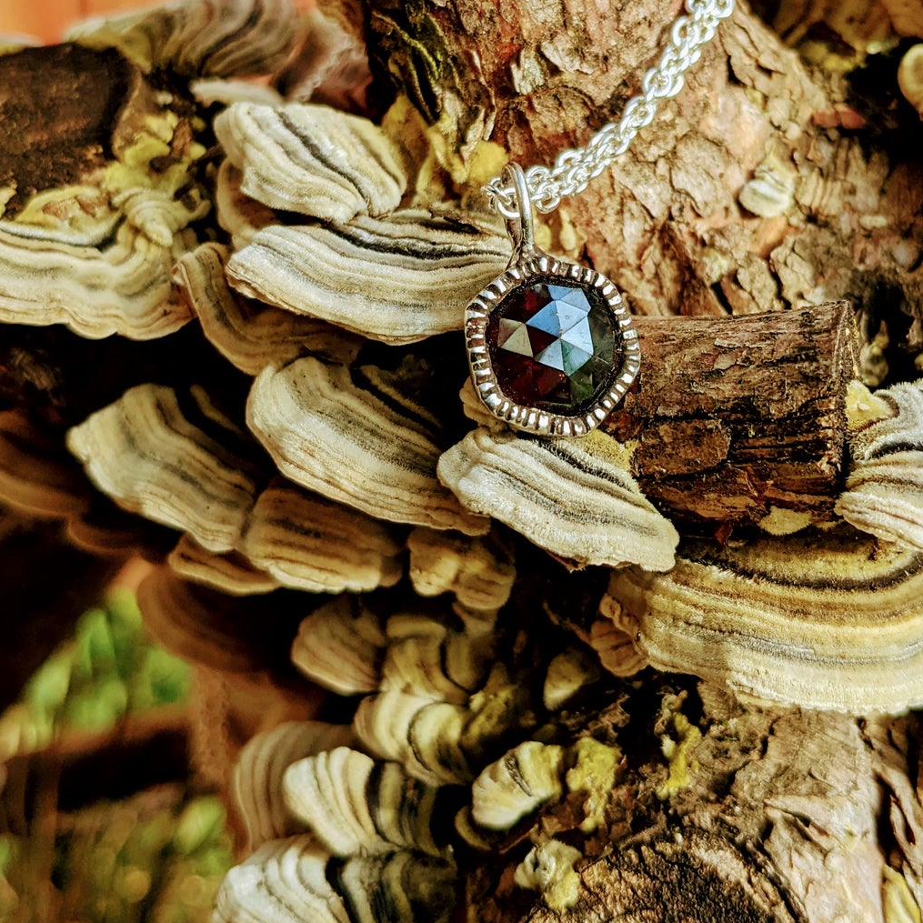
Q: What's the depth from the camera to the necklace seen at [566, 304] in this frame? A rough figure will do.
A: 12 centimetres
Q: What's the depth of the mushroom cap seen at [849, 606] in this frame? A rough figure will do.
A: 11 centimetres
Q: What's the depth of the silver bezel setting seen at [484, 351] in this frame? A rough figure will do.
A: 12 centimetres
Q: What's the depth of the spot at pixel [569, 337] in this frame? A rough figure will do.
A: 12 centimetres
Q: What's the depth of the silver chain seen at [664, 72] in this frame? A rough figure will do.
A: 13 centimetres
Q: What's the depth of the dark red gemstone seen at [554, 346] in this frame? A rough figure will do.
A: 12 centimetres
